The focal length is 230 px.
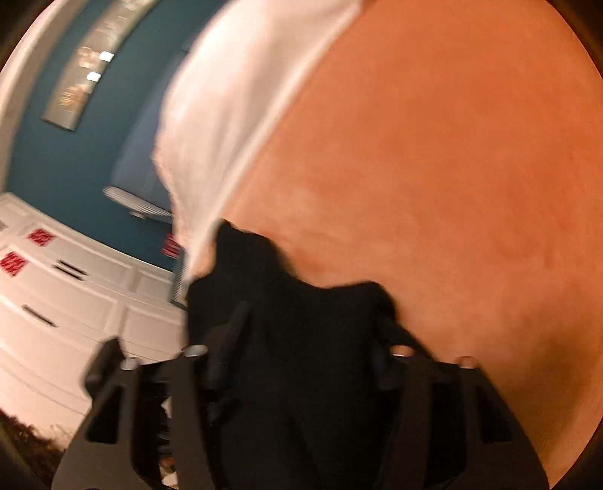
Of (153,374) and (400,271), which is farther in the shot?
(400,271)

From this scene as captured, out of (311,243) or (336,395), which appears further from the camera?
(311,243)

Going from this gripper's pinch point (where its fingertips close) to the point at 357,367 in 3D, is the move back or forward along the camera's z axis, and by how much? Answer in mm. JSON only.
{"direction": "back", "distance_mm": 33}

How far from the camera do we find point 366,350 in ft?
0.314

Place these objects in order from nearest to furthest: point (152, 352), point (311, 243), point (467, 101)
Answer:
point (467, 101) → point (311, 243) → point (152, 352)

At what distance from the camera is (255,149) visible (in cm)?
55.2

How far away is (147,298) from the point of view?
1.301 m

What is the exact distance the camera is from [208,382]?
63 mm

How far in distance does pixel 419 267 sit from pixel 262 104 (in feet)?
1.914

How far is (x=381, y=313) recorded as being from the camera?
10.2 cm

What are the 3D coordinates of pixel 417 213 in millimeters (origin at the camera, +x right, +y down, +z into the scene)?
(62, -18, 111)

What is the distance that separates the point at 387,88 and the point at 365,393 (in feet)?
0.814

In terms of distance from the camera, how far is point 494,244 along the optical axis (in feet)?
0.228

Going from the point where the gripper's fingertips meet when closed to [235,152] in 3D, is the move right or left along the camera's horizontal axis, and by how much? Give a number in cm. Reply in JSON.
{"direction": "left", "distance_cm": 17.5}

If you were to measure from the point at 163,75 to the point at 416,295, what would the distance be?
5.764 ft

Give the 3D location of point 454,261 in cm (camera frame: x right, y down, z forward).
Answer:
(6.7, 0.6, 8.5)

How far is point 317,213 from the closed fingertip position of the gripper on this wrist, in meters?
0.098

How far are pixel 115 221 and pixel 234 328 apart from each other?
188.8 centimetres

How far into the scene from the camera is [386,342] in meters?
0.083

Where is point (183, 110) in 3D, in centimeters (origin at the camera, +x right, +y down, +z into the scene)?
(-36.5, -42.5, 55.1)

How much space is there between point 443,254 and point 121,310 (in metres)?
1.645

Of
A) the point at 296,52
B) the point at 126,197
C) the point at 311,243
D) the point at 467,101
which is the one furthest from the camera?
the point at 126,197

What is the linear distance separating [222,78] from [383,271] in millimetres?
697

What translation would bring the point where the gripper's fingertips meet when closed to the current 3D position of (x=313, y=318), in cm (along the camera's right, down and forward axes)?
(0.6, 0.6, 0.4)

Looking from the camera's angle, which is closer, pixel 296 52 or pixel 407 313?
pixel 407 313

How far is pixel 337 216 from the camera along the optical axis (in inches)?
6.83

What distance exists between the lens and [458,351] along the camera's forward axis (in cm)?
6.9
